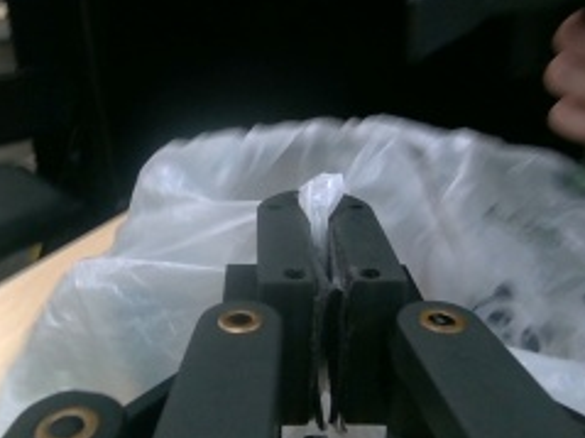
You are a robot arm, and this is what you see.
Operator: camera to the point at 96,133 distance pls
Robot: 1.584 m from the camera.
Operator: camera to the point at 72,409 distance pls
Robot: 0.060 m from the camera.
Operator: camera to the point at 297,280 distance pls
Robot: 0.082 m from the camera.
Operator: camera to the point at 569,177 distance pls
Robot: 0.275 m from the camera.
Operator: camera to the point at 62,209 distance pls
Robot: 1.196 m from the camera.
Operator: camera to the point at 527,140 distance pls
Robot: 1.174 m from the camera.
